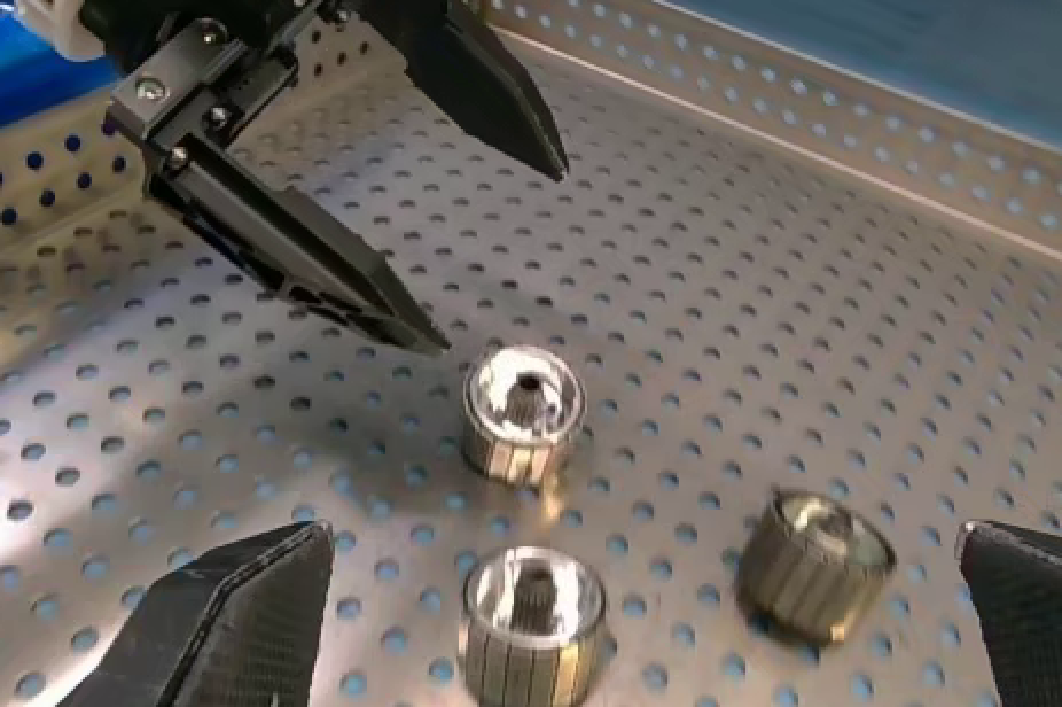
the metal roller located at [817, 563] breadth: 35 millimetres
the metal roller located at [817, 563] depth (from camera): 230 millimetres
